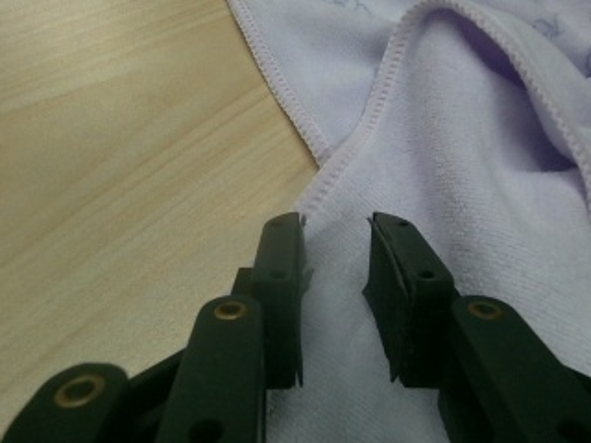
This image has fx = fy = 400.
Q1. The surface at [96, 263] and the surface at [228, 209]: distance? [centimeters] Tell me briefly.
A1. The surface at [228, 209] lies at a distance from the surface at [96, 263] of about 4.1 centimeters.

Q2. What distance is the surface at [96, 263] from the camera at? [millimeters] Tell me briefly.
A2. The surface at [96, 263] has a depth from the camera of 114 millimeters.

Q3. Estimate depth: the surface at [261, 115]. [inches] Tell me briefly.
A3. Relative to the camera, the surface at [261, 115] sits at a depth of 5.9 inches.

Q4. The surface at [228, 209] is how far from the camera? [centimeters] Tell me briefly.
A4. In this image, the depth of the surface at [228, 209] is roughly 12.9 centimeters.

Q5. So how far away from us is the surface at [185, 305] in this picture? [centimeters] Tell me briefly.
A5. The surface at [185, 305] sits 11.3 centimeters from the camera.

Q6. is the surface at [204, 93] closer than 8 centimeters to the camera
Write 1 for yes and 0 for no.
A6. 0

